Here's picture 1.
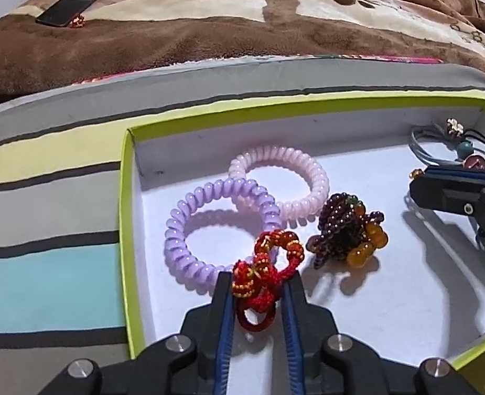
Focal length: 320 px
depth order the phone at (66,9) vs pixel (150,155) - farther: The phone at (66,9).
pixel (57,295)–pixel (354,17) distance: 70.7 cm.
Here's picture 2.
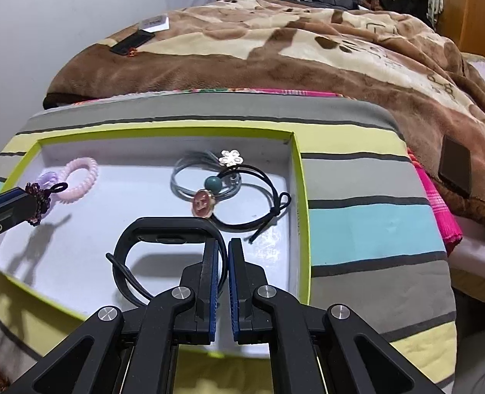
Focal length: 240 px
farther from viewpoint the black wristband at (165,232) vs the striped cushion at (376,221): The striped cushion.
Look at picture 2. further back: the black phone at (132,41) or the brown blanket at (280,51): The black phone.
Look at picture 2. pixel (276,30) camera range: 60.4 cm.
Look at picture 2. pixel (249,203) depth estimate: 17.3 cm.
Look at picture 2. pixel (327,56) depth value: 51.3 cm.
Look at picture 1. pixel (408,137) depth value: 20.8 cm.
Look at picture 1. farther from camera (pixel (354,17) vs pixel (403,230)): Pixel (354,17).
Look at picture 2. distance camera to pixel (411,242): 14.4 cm.
